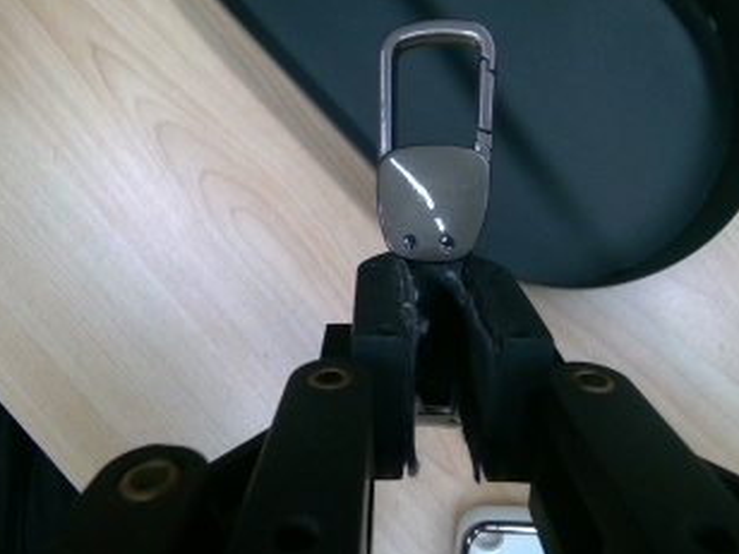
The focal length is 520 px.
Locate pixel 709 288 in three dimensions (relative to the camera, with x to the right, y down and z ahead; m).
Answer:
(0.148, 0.005, 0.221)

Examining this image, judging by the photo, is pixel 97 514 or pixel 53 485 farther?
pixel 53 485

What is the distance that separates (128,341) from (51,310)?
1.48 inches

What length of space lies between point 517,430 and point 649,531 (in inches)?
1.15

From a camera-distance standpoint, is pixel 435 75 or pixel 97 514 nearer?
pixel 97 514

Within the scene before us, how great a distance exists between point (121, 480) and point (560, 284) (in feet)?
0.640

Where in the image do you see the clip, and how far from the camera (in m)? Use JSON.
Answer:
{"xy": [435, 173], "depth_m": 0.076}

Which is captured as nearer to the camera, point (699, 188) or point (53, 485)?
point (699, 188)

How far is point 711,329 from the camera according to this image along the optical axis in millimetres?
221

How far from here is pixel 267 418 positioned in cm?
23.1

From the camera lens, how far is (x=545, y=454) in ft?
0.235

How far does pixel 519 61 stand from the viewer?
223 millimetres

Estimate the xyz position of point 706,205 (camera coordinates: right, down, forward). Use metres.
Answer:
(0.143, -0.030, 0.215)

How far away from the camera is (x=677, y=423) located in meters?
0.222

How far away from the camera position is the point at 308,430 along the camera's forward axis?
61 mm

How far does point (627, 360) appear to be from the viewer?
22.3cm

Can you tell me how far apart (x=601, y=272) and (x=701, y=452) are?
9.1 cm

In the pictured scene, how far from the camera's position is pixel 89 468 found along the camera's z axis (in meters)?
0.234
